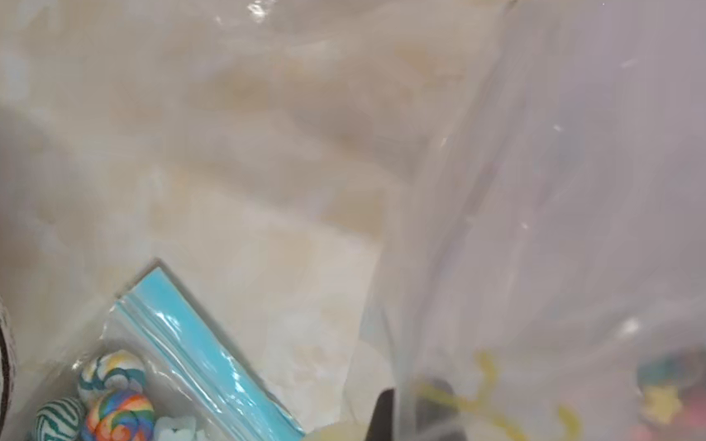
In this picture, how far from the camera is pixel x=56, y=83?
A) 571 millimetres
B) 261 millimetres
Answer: B
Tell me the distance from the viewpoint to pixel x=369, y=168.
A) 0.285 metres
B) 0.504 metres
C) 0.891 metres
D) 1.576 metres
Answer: A
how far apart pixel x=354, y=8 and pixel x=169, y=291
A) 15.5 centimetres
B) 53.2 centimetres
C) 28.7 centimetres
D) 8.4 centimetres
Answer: A
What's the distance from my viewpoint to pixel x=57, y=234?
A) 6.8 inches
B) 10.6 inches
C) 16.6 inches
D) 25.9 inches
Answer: B
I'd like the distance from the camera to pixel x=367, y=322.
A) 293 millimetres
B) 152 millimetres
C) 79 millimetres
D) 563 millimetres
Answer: A
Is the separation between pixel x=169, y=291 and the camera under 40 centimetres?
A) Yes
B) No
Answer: A
